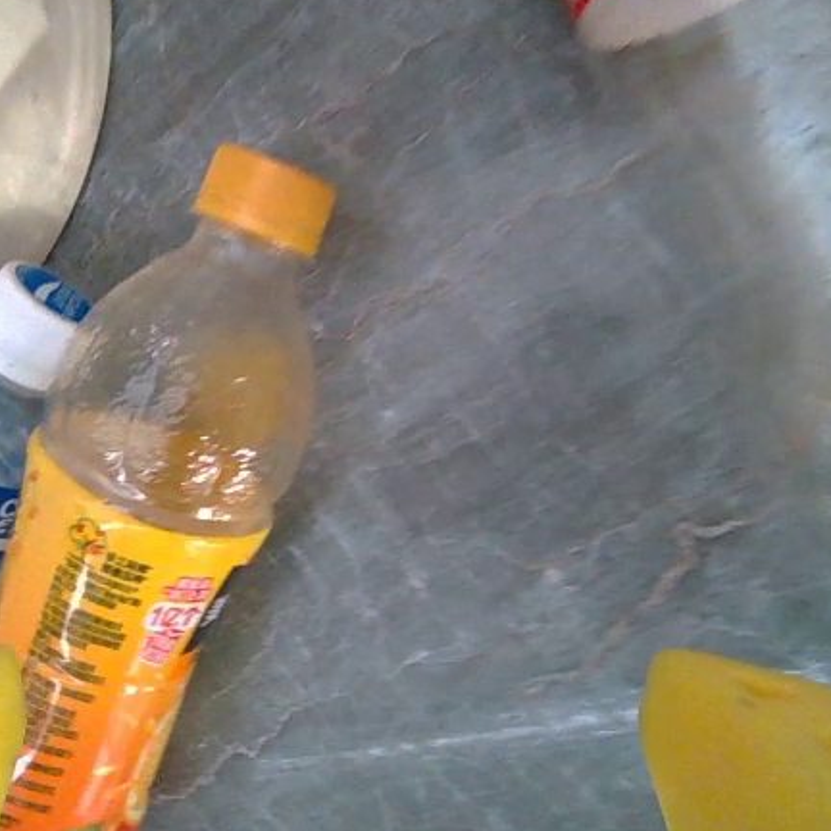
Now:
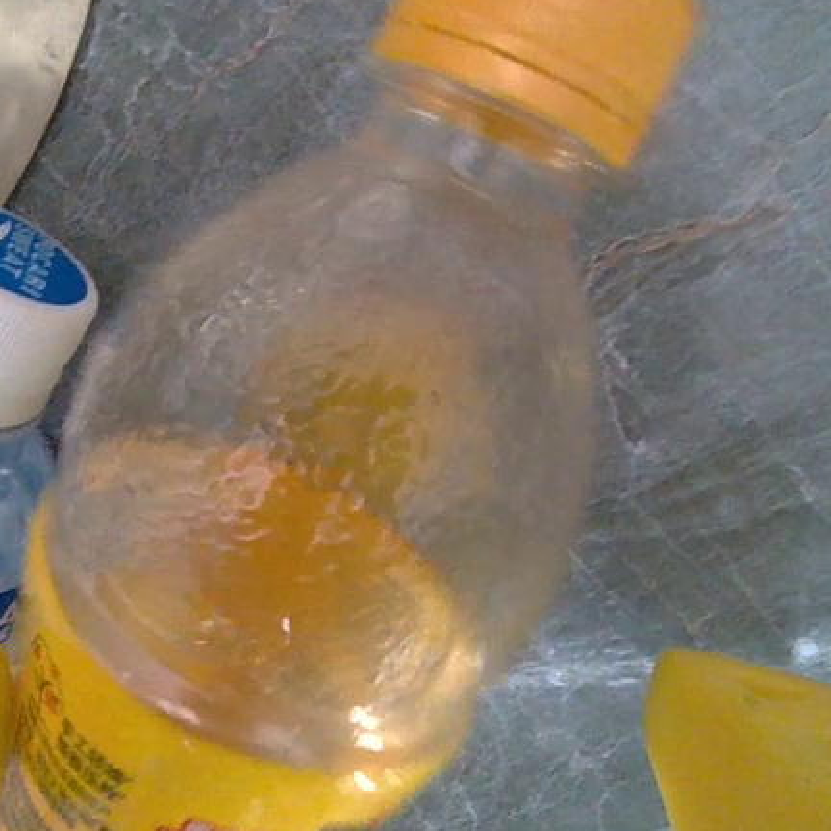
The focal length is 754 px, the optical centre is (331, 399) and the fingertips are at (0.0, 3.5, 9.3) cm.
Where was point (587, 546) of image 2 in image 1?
[364, 473]
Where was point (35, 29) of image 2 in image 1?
[57, 185]
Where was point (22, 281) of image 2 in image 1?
[63, 309]
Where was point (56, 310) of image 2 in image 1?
[78, 325]
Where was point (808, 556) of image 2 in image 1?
[476, 472]
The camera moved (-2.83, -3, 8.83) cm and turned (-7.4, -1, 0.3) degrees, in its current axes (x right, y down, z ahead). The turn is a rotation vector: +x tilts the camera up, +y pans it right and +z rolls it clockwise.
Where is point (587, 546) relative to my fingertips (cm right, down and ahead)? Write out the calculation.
In image 1: (364, 473)
Lens distortion: small
Without the rotation = (364, 473) rotated by (7.4, 1, -0.3) degrees = (377, 375)
Disparity in x = 377 - 587 = -210 px
Pixels from centre = 377 - 331 = 46 px
Depth = (focal length * move right - pixels from centre * move ahead) / disparity = (754 * (-2.83) - 46 * 8.83) / (-210) = (-2133.82 - 406.18) / (-210) = -2540 / (-210) = 12.1 cm
Right of the camera = (x - centre x) * depth / focal length = (587 - 331) * 12.1 / 754 = 4.1 cm
Down from the camera = (y - centre y) * depth / focal length = (546 - 399) * 12.1 / 754 = 2.4 cm
From the fingertips = (right, down, depth) - fingertips = (4.1, 2.4, 12.1) - (0.0, 3.5, 9.3) = (4.1, -1.1, 2.8) cm
Is that point where the fingertips would close? no
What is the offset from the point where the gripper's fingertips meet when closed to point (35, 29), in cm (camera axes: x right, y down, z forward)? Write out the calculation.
In image 1: (57, 185)
Lens distortion: small
Without the rotation = (57, 185) rotated by (7.4, 1, -0.3) degrees = (58, 78)
Disparity in y = 78 - 29 = 49 px
Pixels from centre = 78 - 399 = -321 px
Depth = (focal length * move down - pixels from centre * move ahead) / disparity = (754 * (-3) - (-321) * 8.83) / 49 = (-2262 - (-2834.43)) / 49 = 572.43 / 49 = 11.7 cm
Right of the camera = (x - centre x) * depth / focal length = (35 - 331) * 11.7 / 754 = -4.6 cm
Down from the camera = (y - centre y) * depth / focal length = (29 - 399) * 11.7 / 754 = -5.7 cm
From the fingertips = (right, down, depth) - fingertips = (-4.6, -5.7, 11.7) - (0.0, 3.5, 9.3) = (-4.6, -9.2, 2.4) cm
Is that point where the fingertips would close? no
